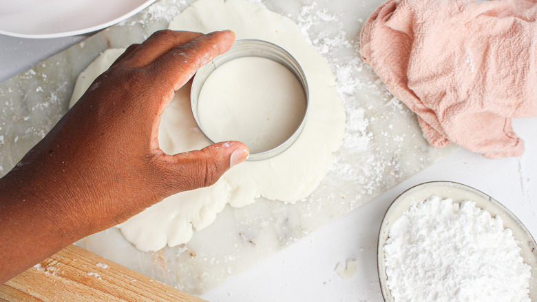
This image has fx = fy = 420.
[request] At what distance from the camera does the circular cookie cutter appear in centimeters? No need to be exact.
[reply] approximately 29 cm
[request] How much distance separates the camera from pixel x=250, y=135 in centimeters? No need to be exact.
[reply] approximately 28 cm
[request] So is pixel x=414, y=118 further from the camera than 50 cm, would you say? Yes or no?
[reply] no
[request] Please estimate how far the circular cookie cutter located at x=253, y=52 lies from pixel x=364, y=129. In centimeters, please. No need to be exact.
[reply] approximately 10 cm
[request] How far does the camera sit from pixel x=364, y=192 in centimeters? No need to be exact.
[reply] approximately 29 cm
[request] Could you estimate how far pixel x=364, y=129 is from the camera in centimeters? No need to be exact.
[reply] approximately 30 cm
